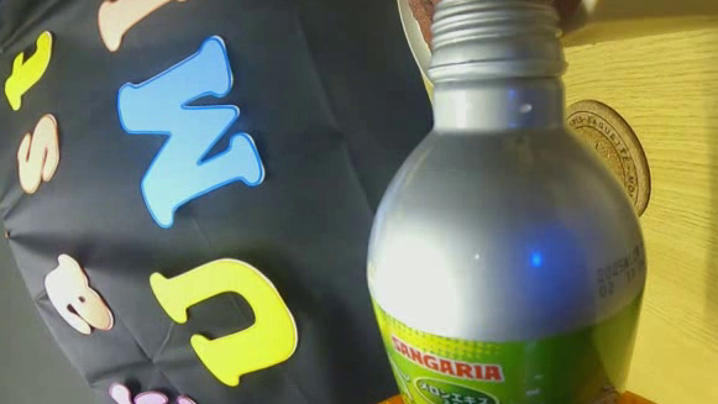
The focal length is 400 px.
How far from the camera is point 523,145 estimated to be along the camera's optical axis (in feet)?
0.243

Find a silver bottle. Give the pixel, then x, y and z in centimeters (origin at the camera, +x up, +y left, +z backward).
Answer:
[506,242], at (-0.8, -2.6, -6.8)

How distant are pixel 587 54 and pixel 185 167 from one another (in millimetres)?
739

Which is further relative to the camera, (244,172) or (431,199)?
(244,172)

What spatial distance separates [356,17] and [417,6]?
256mm

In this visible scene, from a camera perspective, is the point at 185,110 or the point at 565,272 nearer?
the point at 565,272

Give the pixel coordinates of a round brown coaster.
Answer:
[612, 150]

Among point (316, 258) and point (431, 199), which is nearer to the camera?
point (431, 199)

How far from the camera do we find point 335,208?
74.8 cm

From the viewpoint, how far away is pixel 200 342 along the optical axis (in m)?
0.833

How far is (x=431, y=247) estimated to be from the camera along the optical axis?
7.5 cm

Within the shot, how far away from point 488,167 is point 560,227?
0.062 ft

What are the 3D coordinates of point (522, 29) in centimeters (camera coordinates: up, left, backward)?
(4.1, -2.9, -7.1)

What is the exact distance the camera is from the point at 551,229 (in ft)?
0.218

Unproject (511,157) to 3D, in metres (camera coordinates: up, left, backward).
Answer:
(0.010, -0.029, -0.073)

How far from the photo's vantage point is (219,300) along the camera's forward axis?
2.650 feet

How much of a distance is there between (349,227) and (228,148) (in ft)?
0.965

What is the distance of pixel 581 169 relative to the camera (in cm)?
7.2

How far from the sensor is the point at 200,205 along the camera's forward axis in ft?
2.540
